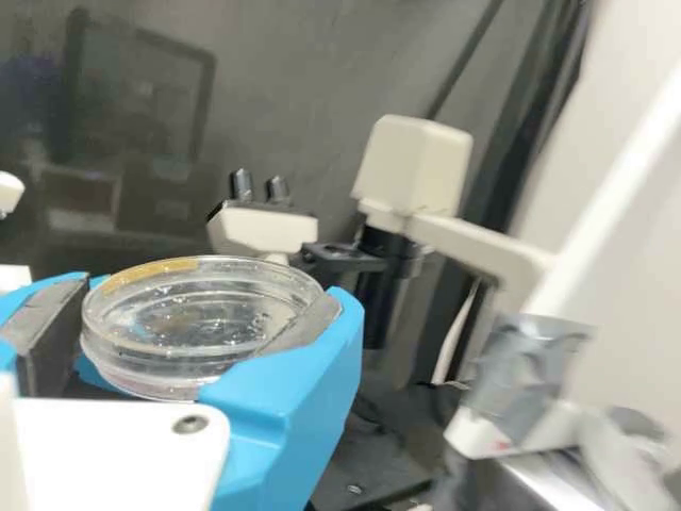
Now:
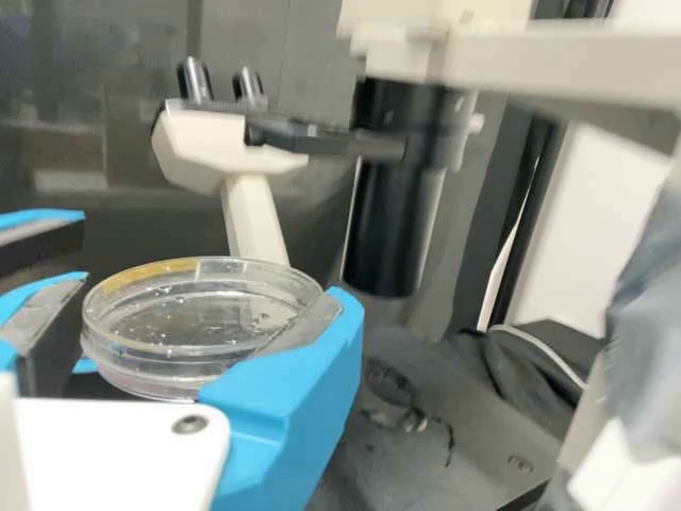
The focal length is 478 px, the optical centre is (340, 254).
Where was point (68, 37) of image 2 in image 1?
[149, 140]
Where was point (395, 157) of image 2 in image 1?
[380, 269]
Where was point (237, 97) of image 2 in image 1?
[269, 196]
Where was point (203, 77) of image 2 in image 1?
[249, 182]
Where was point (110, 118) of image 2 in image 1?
[168, 197]
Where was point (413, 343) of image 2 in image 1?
[381, 383]
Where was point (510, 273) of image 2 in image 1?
[463, 337]
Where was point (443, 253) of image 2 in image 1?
[408, 316]
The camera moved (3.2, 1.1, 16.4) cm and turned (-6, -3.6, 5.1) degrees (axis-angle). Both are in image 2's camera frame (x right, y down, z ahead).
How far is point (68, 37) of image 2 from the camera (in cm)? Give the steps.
Match in image 1: (149, 140)
Lens distortion: small
Without the rotation = (149, 140) rotated by (6, 3.6, -5.1) degrees = (167, 105)
Parallax in x = 167 - 68 = 99 px
Pixels from centre = 167 - 340 = -173 px
Depth = (focal length × move right - pixels from centre × move ahead) / parallax = (478 × 3.2 - (-173) × 16.4) / 99 = (1529.6 - (-2837.2)) / 99 = 4366.8 / 99 = 44.1 cm
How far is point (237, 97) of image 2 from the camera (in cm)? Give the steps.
Match in image 1: (269, 196)
Lens distortion: small
Without the rotation = (269, 196) rotated by (6, 3.6, -5.1) degrees = (291, 150)
Parallax in x = 291 - 237 = 54 px
Pixels from centre = 291 - 340 = -49 px
Depth = (focal length × move right - pixels from centre × move ahead) / parallax = (478 × 3.2 - (-49) × 16.4) / 54 = (1529.6 - (-803.6)) / 54 = 2333.2 / 54 = 43.2 cm
